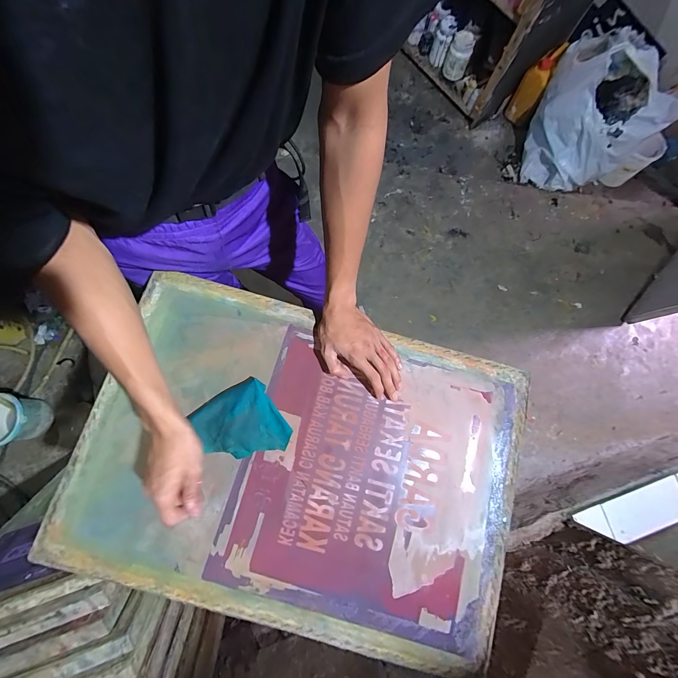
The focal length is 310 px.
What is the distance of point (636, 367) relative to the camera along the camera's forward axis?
4.540ft

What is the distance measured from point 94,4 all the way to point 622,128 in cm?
199.5

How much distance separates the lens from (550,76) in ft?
5.191

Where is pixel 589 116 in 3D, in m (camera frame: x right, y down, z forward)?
(1.083, -0.961, 1.389)

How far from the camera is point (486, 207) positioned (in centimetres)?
158.5

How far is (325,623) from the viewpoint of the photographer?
1.383ft

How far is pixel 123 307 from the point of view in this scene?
0.363 m

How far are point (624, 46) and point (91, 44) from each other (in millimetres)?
2160

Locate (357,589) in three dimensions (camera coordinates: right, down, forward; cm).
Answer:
(2.6, 35.9, 43.3)

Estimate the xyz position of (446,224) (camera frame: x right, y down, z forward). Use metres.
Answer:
(0.523, -0.557, 1.539)

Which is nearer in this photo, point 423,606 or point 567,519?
point 423,606

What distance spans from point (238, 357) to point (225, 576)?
31.3cm

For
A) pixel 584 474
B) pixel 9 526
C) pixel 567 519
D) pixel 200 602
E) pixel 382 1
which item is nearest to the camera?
pixel 382 1

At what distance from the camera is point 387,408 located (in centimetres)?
49.5

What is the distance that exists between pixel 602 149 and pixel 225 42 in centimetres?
191.5

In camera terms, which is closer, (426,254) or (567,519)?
(567,519)

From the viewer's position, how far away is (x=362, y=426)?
0.488m

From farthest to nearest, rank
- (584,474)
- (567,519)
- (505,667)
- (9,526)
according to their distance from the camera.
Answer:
(584,474), (567,519), (9,526), (505,667)

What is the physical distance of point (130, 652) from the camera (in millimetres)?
565

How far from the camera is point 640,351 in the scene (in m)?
1.378

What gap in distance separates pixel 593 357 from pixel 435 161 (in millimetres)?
1231

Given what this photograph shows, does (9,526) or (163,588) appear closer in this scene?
(163,588)

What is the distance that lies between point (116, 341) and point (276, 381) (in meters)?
0.218
